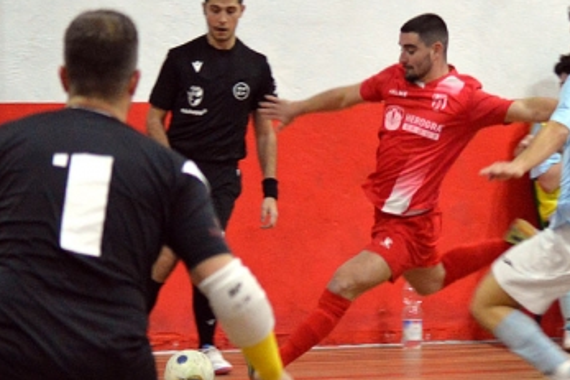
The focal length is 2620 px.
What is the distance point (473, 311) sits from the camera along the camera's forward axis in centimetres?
1125

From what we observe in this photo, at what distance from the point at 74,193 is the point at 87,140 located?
5.5 inches

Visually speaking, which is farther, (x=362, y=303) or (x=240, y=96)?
(x=362, y=303)

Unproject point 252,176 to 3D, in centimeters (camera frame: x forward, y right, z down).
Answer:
(1684, -21, -8)

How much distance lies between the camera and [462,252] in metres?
13.4

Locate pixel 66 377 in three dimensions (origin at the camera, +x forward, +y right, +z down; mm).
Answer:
(5941, -495, 424)

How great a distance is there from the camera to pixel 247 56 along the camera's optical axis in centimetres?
1463

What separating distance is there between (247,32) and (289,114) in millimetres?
3389

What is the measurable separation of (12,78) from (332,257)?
2.55 metres

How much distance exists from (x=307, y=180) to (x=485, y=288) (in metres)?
5.95

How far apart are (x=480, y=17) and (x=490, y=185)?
1.16 m

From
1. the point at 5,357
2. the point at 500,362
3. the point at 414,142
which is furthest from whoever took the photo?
the point at 500,362

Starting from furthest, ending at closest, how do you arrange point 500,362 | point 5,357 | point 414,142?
1. point 500,362
2. point 414,142
3. point 5,357

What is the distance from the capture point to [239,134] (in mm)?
14616

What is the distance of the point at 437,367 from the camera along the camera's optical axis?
15.7 meters

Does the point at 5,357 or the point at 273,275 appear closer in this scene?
the point at 5,357

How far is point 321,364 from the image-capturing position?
15.9m

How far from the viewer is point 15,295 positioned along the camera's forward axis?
6.00m

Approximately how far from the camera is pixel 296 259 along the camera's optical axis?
1713 centimetres

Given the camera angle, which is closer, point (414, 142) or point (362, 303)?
point (414, 142)

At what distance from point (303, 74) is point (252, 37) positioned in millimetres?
447

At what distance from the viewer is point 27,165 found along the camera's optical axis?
611 cm

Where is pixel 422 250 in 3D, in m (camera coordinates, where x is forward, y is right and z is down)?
(12.78, 0.67, 0.30)
